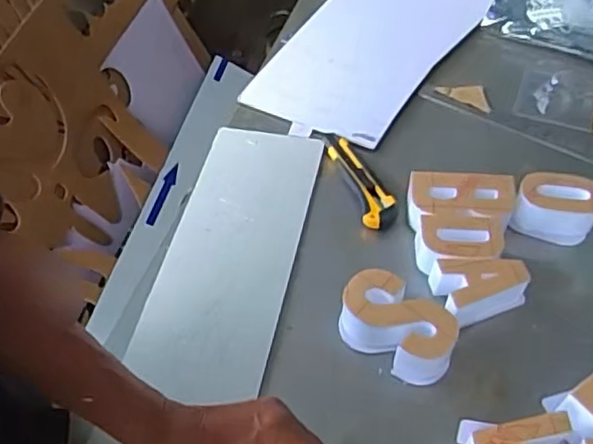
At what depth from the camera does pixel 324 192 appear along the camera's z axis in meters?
0.74

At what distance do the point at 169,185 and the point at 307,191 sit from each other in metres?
1.05

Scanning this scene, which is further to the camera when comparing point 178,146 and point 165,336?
point 178,146

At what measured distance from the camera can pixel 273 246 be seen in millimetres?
701

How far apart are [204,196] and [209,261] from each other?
0.297 ft

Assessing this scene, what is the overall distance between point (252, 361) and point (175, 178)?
1.19 m

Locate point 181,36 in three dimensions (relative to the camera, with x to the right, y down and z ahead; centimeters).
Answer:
(-36.5, -58.6, 196.8)

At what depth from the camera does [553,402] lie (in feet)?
1.86

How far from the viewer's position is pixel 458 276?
24.28 inches

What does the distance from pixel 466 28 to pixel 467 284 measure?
47.3cm

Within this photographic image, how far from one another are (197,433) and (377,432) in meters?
0.22

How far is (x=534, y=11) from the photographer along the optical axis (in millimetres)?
950

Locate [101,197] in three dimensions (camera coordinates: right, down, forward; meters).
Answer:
(-0.501, -0.063, 1.582)

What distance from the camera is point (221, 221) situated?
2.354ft

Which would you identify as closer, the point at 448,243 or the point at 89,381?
the point at 89,381

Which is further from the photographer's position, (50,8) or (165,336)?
(50,8)

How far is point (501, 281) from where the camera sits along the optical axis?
61.0 centimetres

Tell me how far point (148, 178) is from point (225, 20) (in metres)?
0.84

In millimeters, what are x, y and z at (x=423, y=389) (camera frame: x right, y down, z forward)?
(119, 158, 582)

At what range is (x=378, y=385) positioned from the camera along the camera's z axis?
588mm

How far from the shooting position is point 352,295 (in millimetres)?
594

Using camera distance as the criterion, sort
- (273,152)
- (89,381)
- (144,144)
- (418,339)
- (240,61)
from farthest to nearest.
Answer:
(240,61) → (144,144) → (273,152) → (418,339) → (89,381)

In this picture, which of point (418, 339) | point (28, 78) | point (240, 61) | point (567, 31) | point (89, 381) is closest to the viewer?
point (89, 381)
